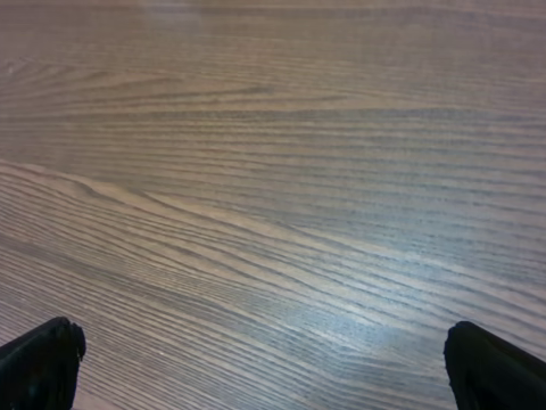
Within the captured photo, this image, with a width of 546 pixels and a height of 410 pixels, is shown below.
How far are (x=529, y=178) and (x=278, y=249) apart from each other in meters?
0.184

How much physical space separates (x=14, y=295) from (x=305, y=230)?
26.2 centimetres

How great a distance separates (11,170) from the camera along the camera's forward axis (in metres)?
0.373

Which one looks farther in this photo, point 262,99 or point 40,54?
point 40,54

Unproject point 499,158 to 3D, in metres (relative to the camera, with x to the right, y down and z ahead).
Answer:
(0.163, -0.033, 0.264)

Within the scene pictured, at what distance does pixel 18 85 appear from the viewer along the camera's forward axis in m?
0.417

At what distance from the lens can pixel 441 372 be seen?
22.7cm

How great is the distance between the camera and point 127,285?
298 mm

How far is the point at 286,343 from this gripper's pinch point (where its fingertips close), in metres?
0.171

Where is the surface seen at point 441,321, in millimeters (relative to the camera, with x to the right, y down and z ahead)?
(109, 75, 237)

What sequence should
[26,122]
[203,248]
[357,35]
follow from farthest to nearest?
[26,122], [357,35], [203,248]

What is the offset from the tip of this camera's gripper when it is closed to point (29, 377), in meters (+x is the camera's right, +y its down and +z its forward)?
(-0.048, 0.000, -0.022)

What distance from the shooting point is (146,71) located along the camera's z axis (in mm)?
377

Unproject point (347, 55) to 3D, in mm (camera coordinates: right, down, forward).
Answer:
(66, -132, 326)

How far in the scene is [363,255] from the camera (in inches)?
10.35

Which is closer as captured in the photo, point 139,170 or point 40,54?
point 139,170

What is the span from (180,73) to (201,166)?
111 mm

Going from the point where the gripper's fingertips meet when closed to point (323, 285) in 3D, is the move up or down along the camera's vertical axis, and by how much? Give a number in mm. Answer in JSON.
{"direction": "down", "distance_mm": 23}

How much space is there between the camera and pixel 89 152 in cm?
35.7

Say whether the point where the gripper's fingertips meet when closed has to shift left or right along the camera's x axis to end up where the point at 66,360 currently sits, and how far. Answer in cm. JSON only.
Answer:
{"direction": "left", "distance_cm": 4.8}

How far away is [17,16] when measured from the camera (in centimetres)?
46.5

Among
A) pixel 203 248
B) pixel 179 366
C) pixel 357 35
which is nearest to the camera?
pixel 179 366

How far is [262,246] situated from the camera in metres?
0.283

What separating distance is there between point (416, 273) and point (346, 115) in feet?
0.451

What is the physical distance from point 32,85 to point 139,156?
0.187 metres

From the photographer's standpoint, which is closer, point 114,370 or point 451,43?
point 114,370
